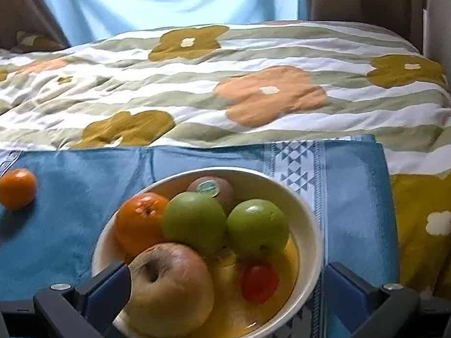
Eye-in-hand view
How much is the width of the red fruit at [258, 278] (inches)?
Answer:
1.2 inches
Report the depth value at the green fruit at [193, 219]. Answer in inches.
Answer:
11.4 inches
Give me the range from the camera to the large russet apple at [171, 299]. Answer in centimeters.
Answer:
24.2 centimeters
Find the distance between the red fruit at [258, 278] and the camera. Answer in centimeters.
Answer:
28.6 centimeters
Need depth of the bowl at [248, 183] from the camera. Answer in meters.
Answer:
0.369 meters
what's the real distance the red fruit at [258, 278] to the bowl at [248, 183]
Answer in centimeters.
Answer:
11.3 centimeters
